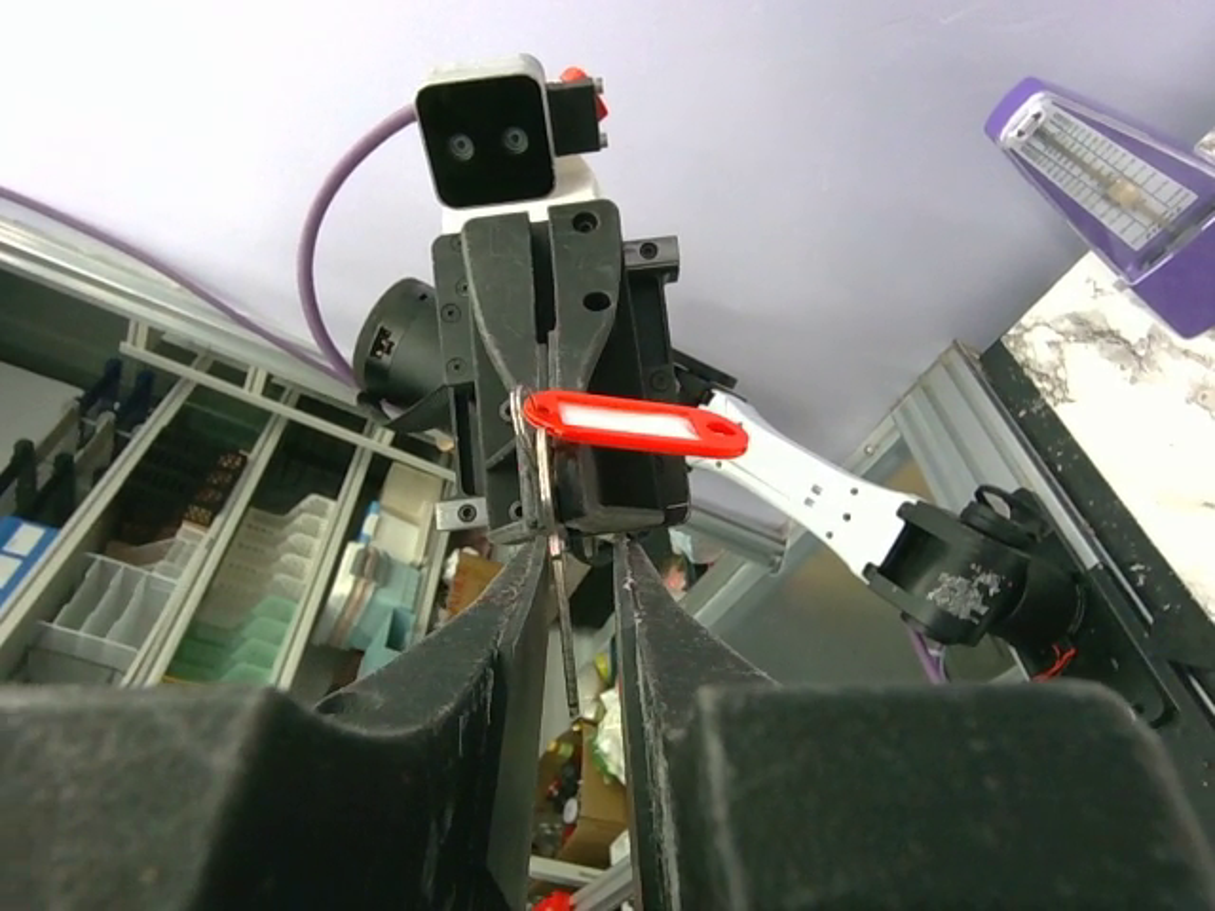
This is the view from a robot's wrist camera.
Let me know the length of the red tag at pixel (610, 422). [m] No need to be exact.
It's 0.05 m long.
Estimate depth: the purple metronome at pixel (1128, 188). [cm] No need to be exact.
The purple metronome at pixel (1128, 188) sits about 46 cm away.
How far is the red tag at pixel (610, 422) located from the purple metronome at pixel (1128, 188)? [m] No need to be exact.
About 0.48 m apart.
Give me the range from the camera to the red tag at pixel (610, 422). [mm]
151 mm or so.
